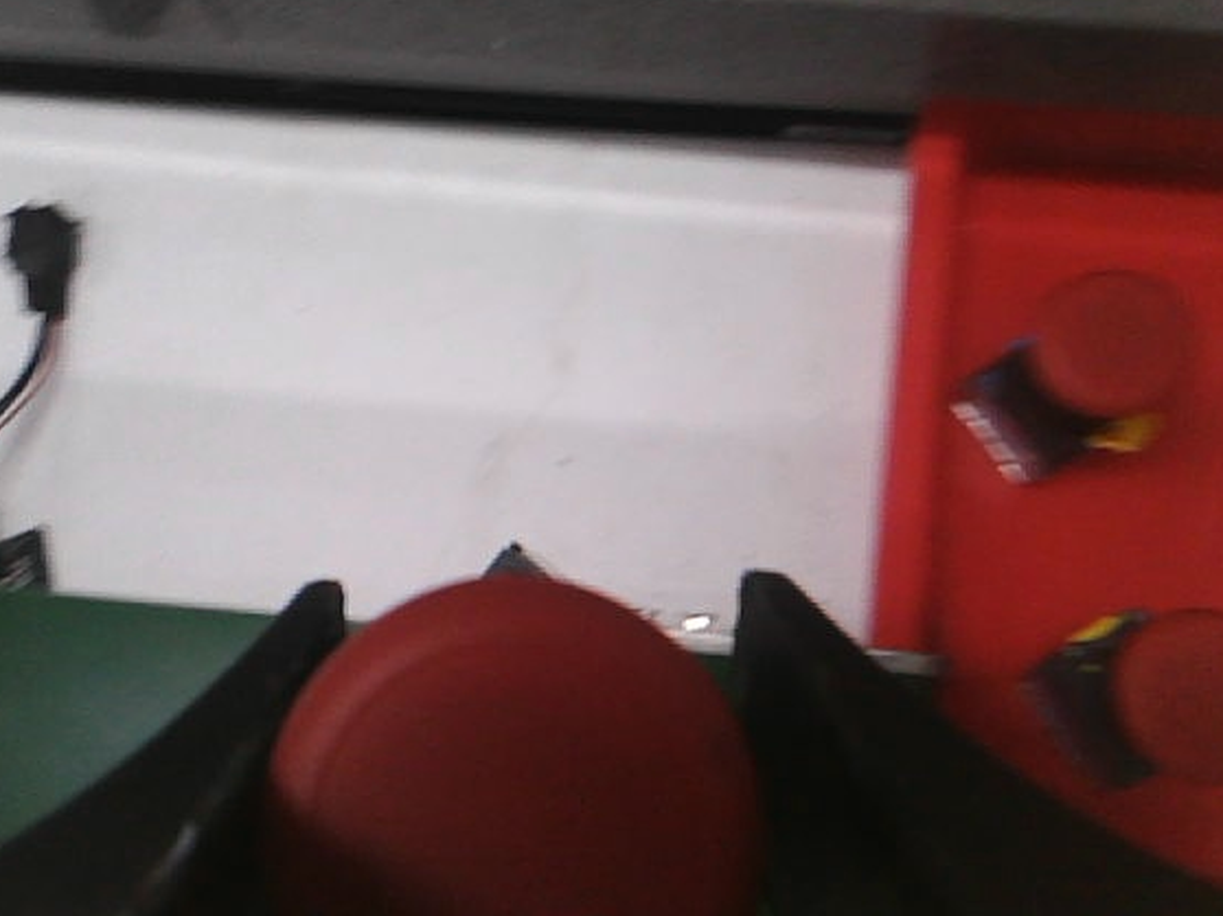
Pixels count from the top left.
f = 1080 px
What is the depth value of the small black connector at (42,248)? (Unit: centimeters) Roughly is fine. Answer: 38 centimeters
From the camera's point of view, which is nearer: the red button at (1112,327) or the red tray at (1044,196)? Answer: the red button
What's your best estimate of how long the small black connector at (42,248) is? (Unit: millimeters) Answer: 38 millimeters
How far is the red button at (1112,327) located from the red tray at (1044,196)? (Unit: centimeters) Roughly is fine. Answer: 10 centimeters
